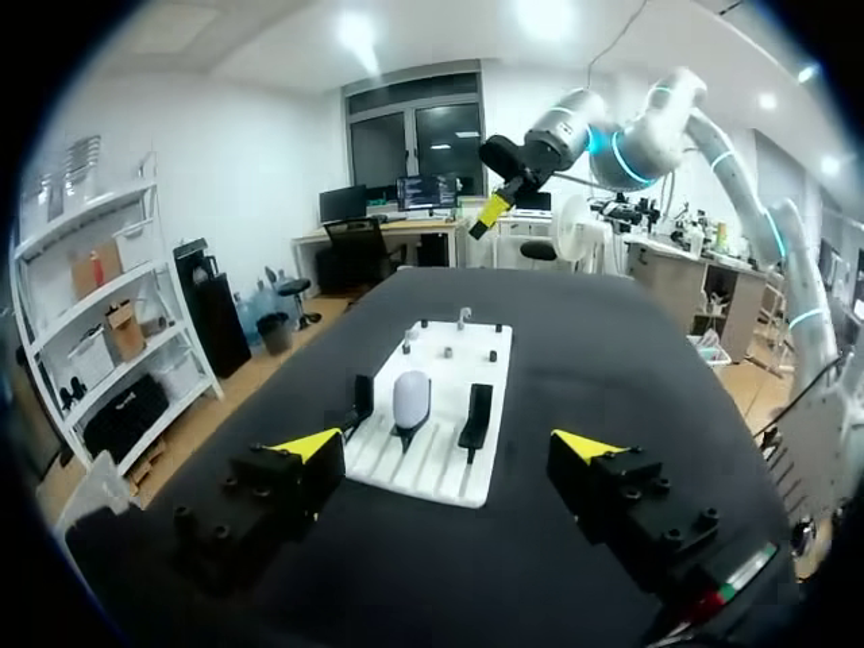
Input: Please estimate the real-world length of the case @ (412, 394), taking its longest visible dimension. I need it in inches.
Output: 2.1 inches.
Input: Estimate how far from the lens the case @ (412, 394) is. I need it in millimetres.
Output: 242 millimetres.
